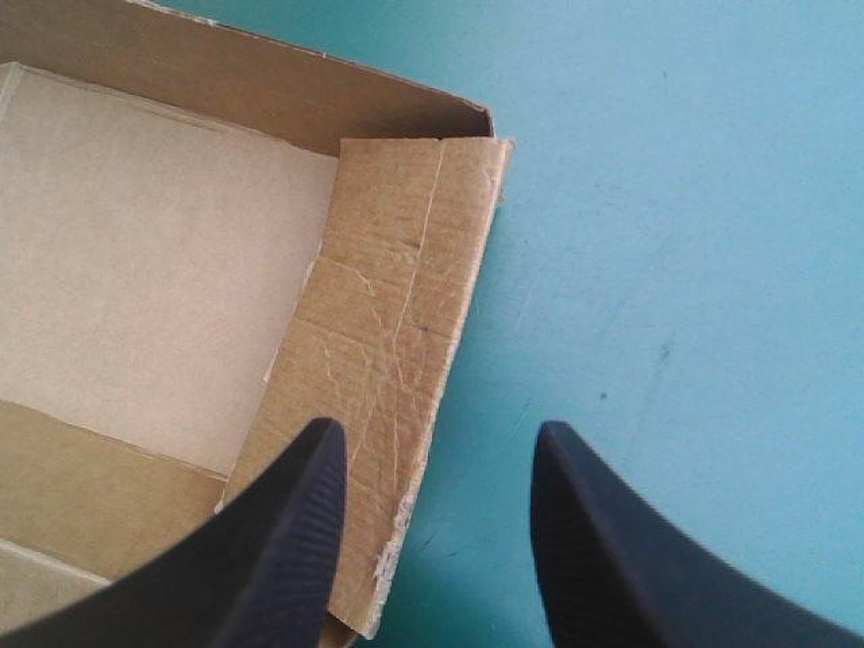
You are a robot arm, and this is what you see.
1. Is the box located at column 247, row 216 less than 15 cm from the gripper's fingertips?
Nope.
